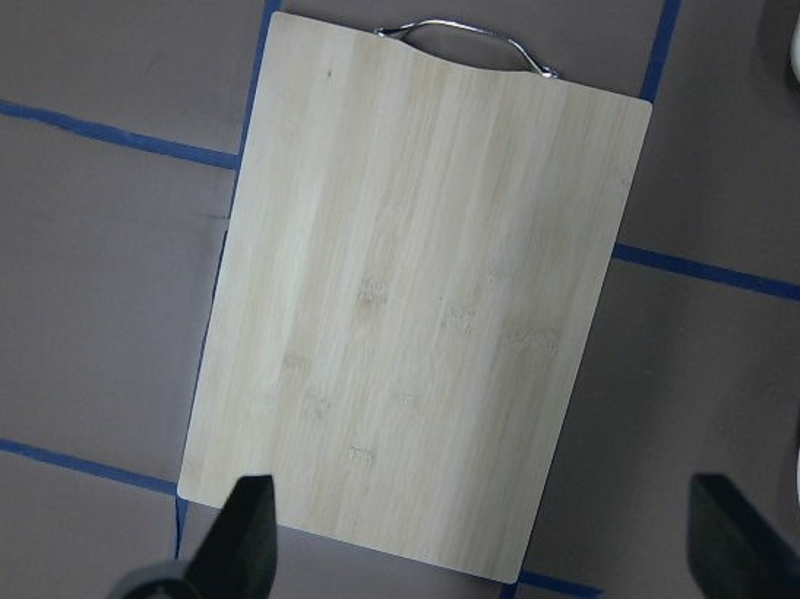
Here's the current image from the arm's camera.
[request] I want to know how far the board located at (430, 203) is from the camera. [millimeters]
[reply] 431 millimeters
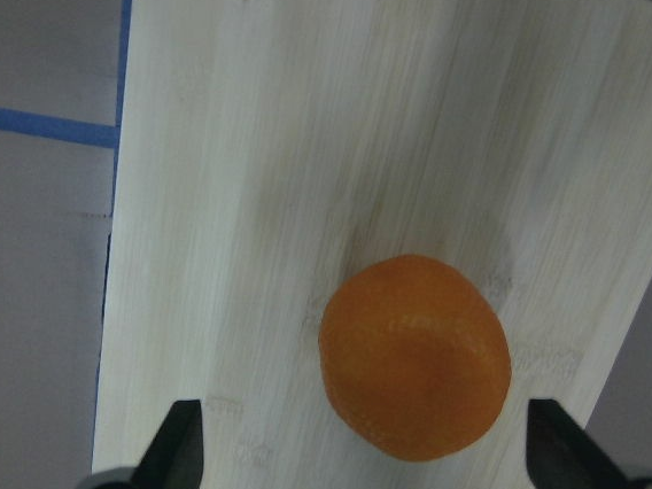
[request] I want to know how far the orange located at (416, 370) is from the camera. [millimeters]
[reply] 178 millimeters
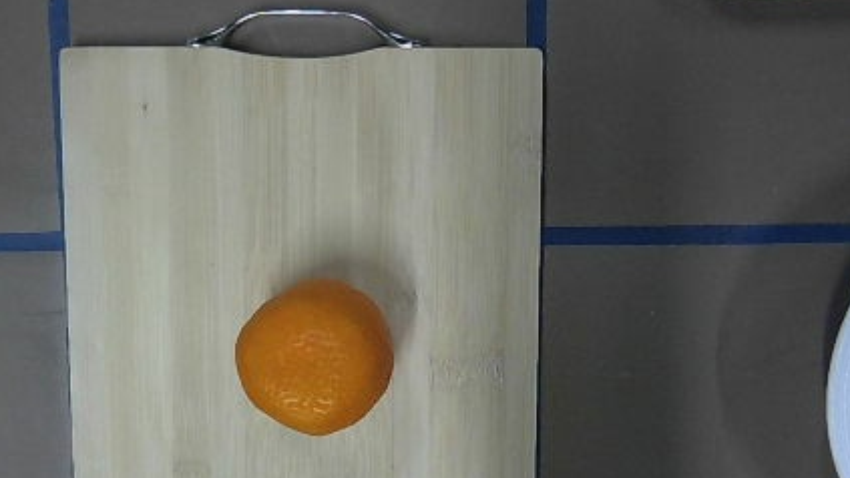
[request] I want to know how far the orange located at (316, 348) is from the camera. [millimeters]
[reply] 409 millimeters
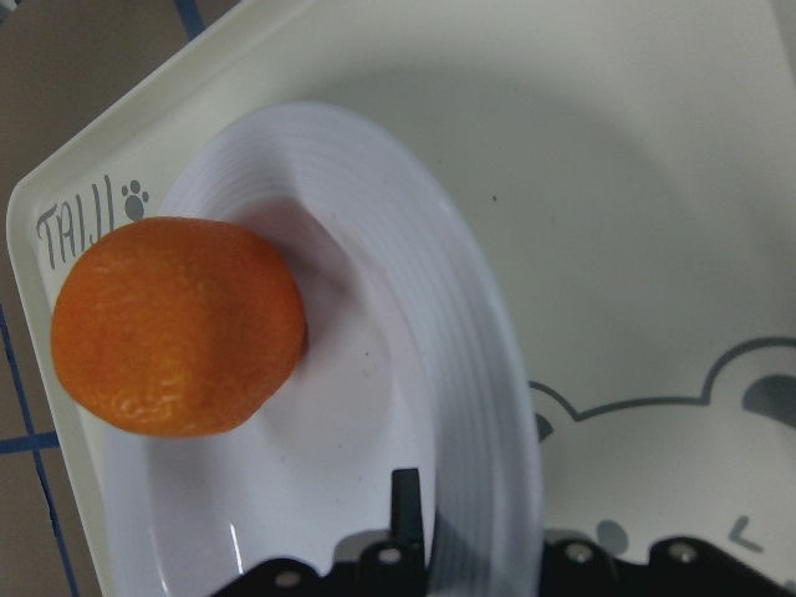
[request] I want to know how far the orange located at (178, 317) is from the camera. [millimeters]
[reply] 154 millimeters
